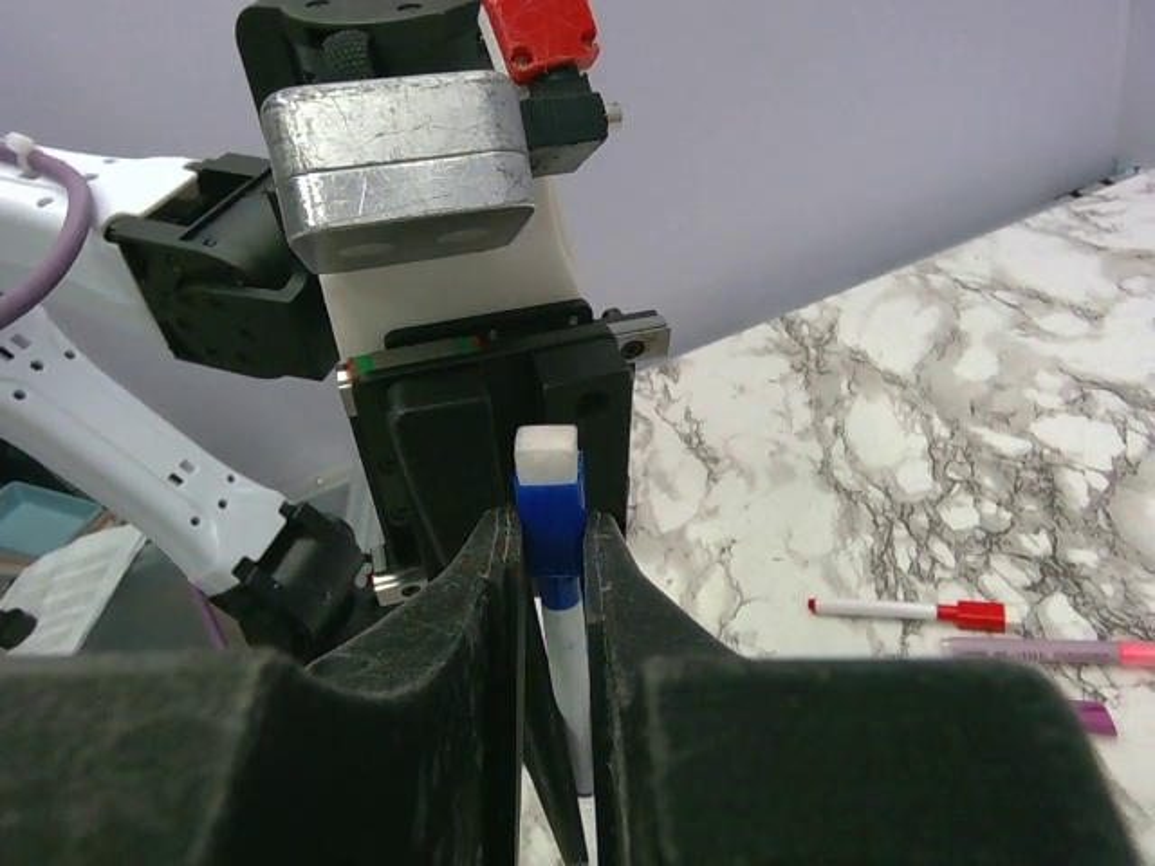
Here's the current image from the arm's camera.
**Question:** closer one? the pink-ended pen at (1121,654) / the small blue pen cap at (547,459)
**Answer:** The small blue pen cap

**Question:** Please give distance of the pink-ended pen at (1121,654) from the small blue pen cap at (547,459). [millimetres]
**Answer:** Approximately 364 mm

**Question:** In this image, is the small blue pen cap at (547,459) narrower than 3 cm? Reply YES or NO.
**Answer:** YES

